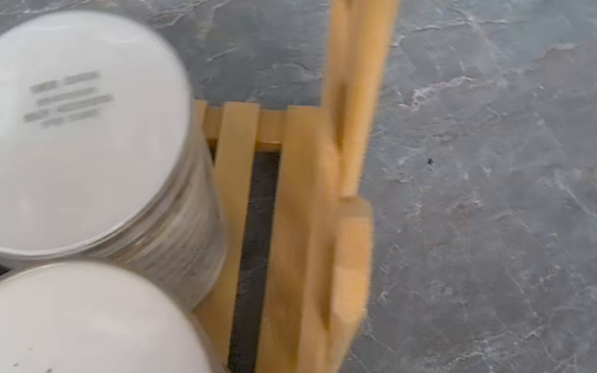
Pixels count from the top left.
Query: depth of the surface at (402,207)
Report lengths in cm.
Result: 28
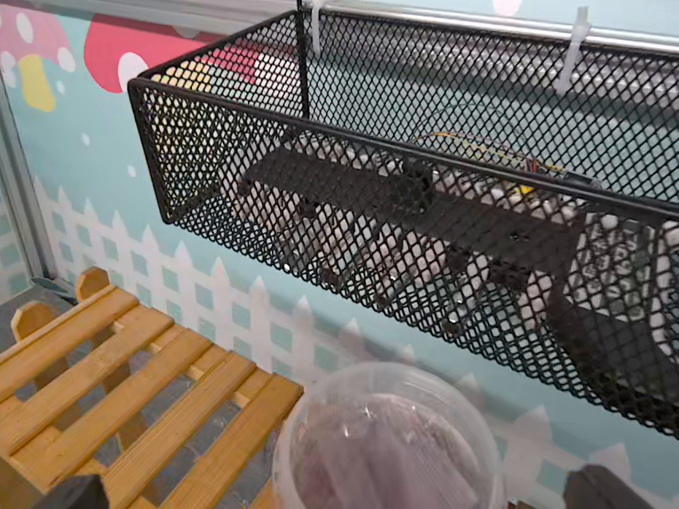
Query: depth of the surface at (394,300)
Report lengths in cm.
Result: 23
